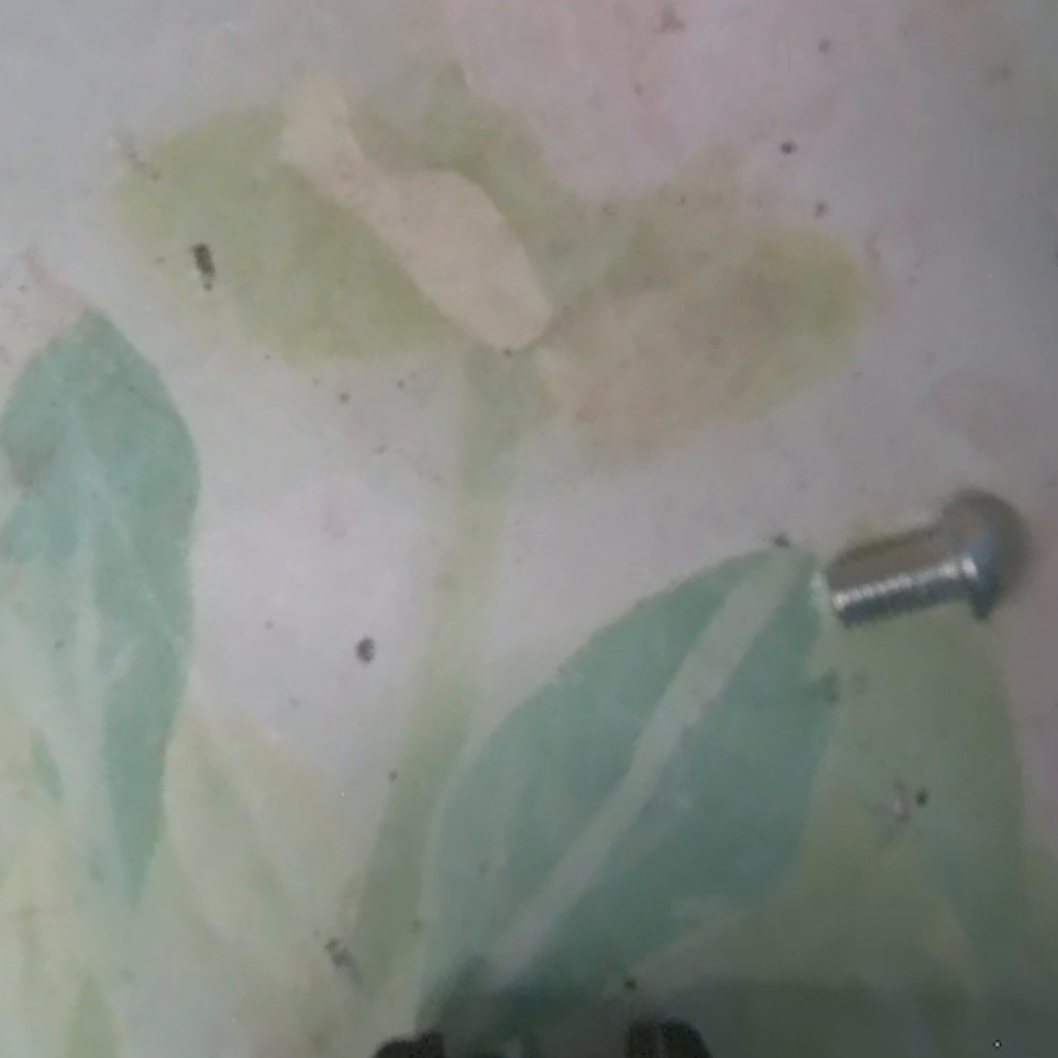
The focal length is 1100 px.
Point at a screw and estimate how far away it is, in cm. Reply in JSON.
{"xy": [953, 560], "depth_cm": 9.5}
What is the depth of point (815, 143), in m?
0.096
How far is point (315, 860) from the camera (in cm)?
10.0
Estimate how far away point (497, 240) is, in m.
0.098
